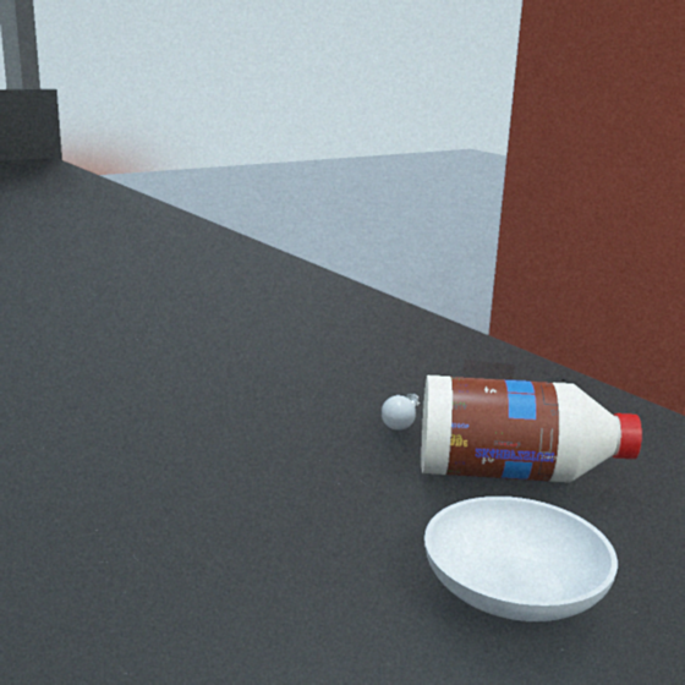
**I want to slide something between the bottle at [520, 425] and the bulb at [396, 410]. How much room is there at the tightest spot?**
approximately 0.021 metres

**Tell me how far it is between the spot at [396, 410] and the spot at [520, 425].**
approximately 0.113 metres

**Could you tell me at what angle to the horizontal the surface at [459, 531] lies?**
approximately 47°

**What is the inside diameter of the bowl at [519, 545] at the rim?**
approximately 0.095 metres

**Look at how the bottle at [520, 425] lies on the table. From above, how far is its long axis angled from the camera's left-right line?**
approximately 4°

